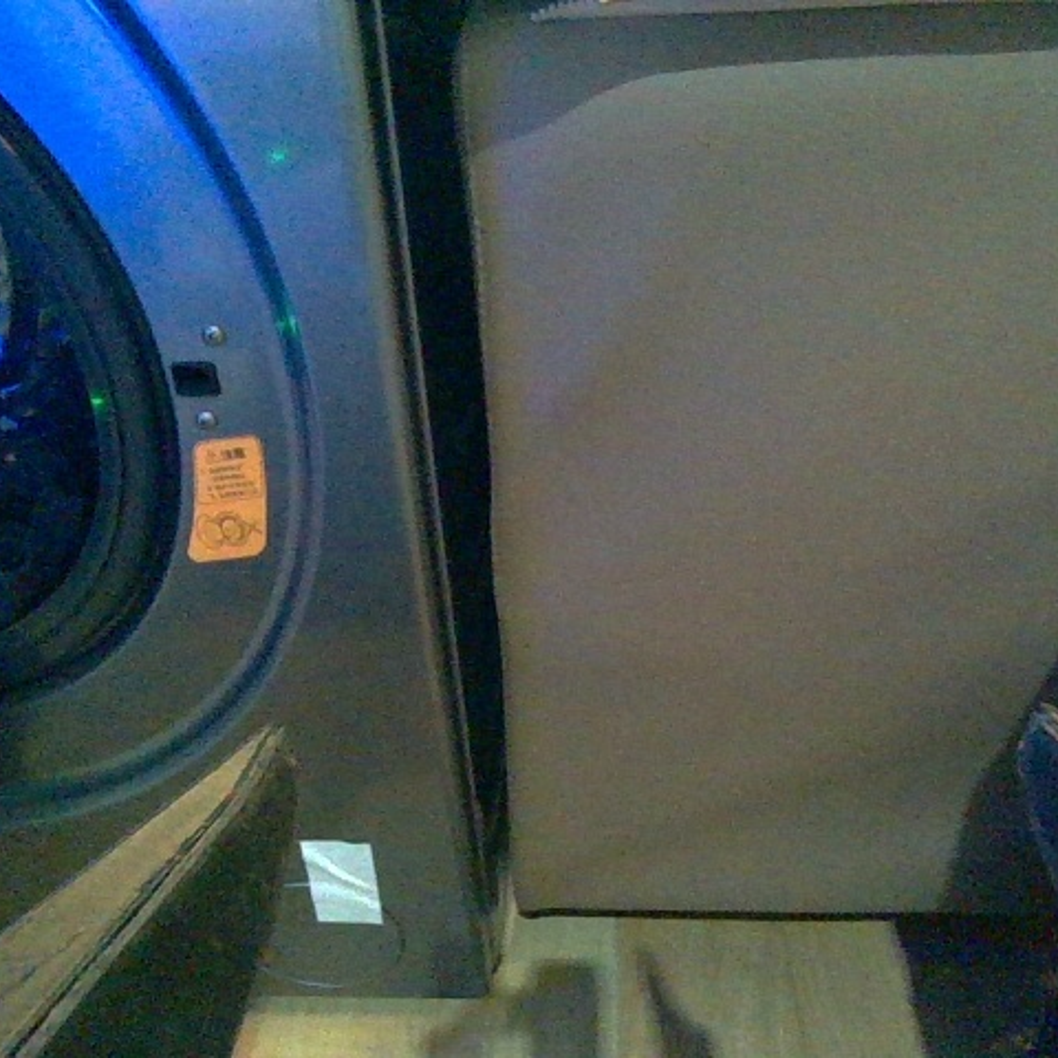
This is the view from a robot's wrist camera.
Query: Does the part of the washing machine near (137, 247) lie within pixel columns width / 2 to width?
Result: no
Query: Is more or less of the washing machine near (137, 247) found on the photo's right half than on its left half?
Result: less
